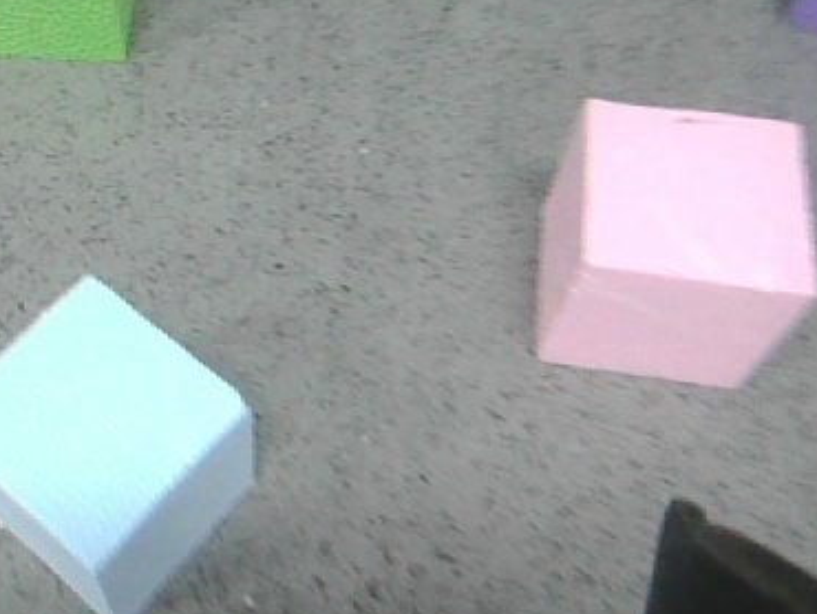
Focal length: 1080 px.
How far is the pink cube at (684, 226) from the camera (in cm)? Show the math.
Real size ≈ 7.9 cm
Edges: (668, 375), (697, 114)
Size in the image = √((697 - 668)² + (375 - 114)²) = 263 px
Distance = focal length × real size / size in the image = 1080 × 7.9 / 263 = 32.4 cm
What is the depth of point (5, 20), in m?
0.396
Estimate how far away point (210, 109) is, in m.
0.401
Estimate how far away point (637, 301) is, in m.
0.310
